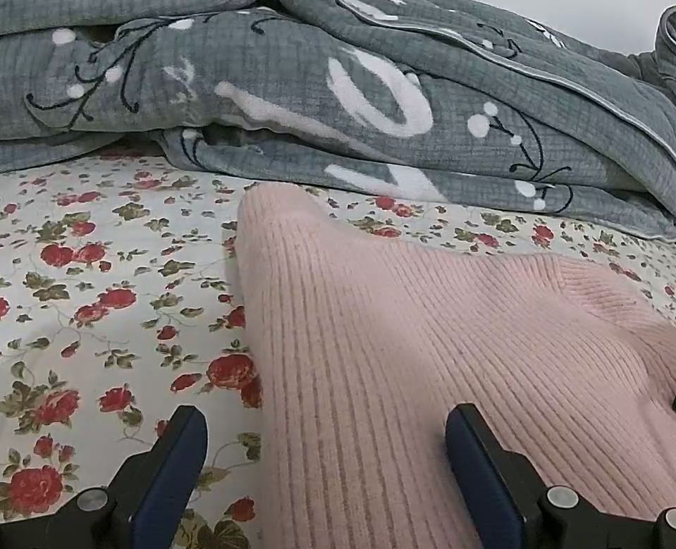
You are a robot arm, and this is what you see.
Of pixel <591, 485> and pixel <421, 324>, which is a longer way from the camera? Pixel <421, 324>
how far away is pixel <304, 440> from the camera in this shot Roughly 11 cm
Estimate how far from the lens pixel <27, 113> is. Roughly 27 cm
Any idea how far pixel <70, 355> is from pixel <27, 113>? Roughly 24 cm
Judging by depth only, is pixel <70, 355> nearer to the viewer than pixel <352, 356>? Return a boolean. False
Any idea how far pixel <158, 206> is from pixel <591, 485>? Roughly 29 cm
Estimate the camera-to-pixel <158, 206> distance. Roughly 28 cm
